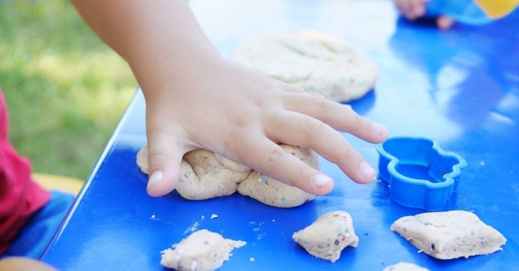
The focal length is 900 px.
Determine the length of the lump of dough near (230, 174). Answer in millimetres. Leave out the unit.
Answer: 84
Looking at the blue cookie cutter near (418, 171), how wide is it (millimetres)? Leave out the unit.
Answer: 43
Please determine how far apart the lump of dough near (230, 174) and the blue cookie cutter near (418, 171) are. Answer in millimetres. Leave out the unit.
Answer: 98
